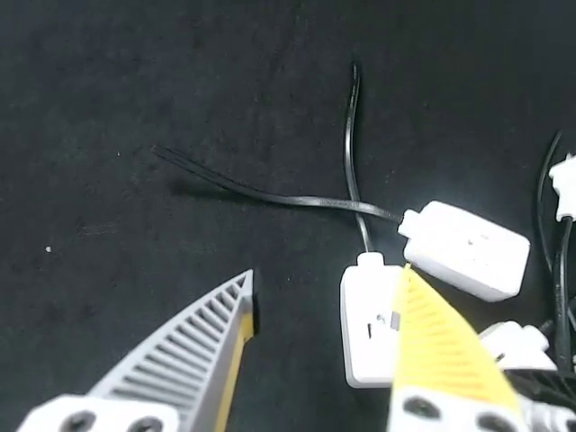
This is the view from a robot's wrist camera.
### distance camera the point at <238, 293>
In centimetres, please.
11.3 cm

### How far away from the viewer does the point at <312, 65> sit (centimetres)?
24.6 cm

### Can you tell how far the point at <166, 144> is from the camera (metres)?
0.222 m

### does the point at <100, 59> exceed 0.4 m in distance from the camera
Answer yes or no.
No

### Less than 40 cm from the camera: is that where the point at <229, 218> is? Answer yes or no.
Yes

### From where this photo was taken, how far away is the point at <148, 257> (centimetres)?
19.8 cm

